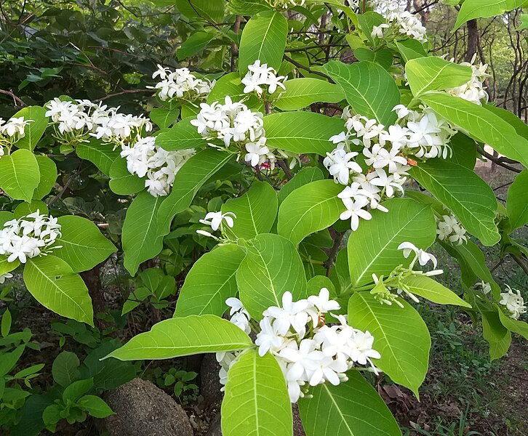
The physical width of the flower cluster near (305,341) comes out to 11.0 cm.
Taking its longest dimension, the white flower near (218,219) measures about 3.3 cm.
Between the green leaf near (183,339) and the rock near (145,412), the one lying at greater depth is the rock.
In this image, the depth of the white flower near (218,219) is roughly 61.6 cm.
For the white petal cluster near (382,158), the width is 9.0 cm.
